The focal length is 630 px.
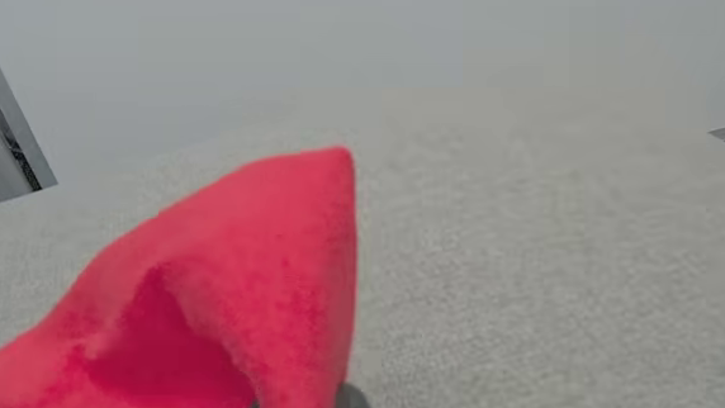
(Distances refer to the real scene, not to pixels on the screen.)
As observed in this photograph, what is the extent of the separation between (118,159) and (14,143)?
0.103 m

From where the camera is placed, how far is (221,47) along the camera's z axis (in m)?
0.644

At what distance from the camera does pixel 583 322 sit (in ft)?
0.703

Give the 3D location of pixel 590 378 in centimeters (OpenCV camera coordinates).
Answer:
(7.0, 5.3, 19.3)

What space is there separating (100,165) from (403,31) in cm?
34.0

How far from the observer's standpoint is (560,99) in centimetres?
37.1

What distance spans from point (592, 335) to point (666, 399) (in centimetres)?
3.2

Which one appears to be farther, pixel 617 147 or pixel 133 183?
pixel 133 183

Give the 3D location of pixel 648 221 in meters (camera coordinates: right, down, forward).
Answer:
(0.112, 0.008, 0.262)

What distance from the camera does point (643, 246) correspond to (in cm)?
24.7

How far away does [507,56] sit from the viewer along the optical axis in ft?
2.428

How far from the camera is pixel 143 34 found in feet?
2.022

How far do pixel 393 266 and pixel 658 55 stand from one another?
66.8cm

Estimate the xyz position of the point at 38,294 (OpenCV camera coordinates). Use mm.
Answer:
(-140, 37, 257)

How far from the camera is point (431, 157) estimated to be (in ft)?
1.068

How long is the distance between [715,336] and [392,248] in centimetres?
11.6

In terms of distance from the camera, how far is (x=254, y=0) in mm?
635

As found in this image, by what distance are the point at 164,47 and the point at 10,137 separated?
0.592 feet

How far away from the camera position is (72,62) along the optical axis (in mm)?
606
